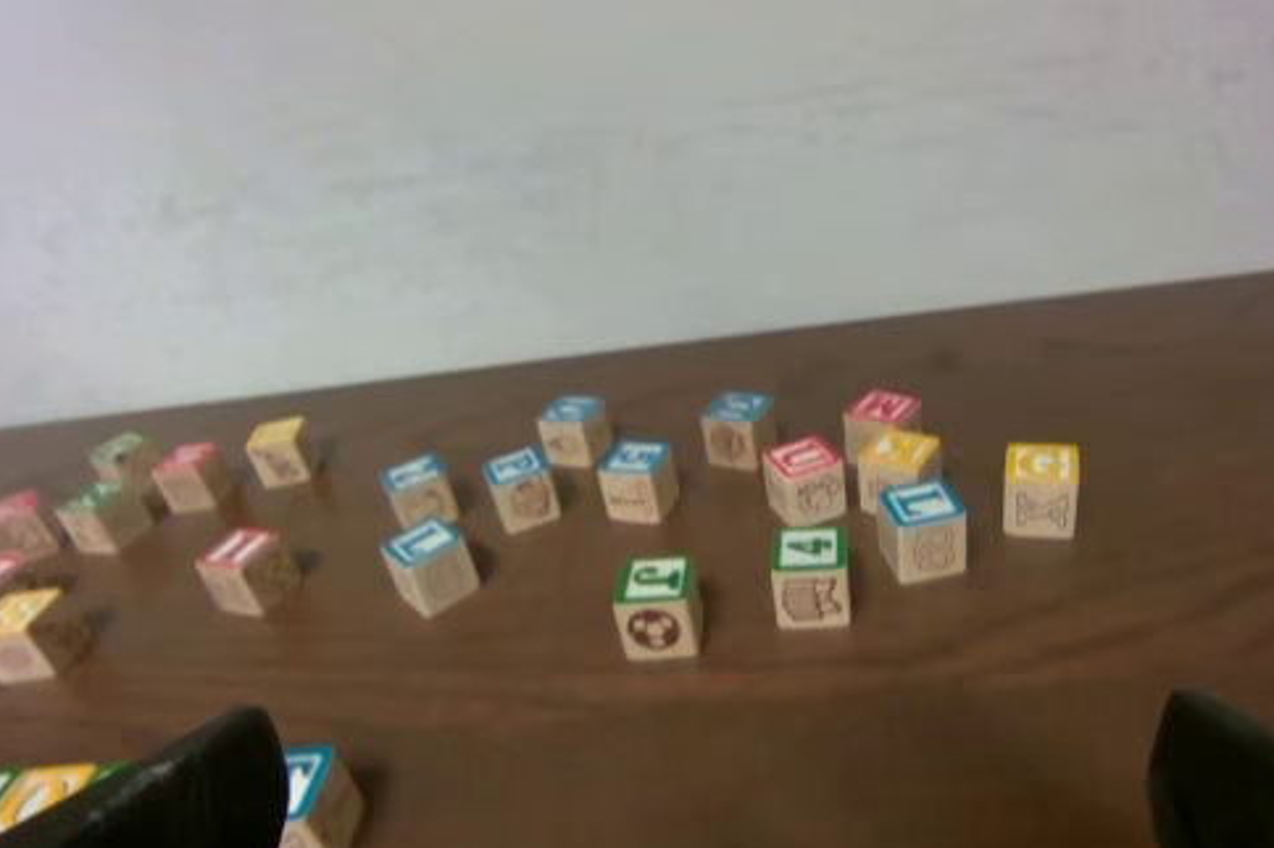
If this photo were rotated a quarter turn anticlockwise, which part would the block at pixel (x=1041, y=464) end up in, bottom or top?
Top
Assuming x increases rightward, does the block at pixel (x=1041, y=464) have a smaller x-coordinate than the image's centre pixel?
No
Suppose the image is mirrored so that its left and right trade places. Is the yellow-faced cube at pixel (x=901, y=456) then on the left or right side?
Left
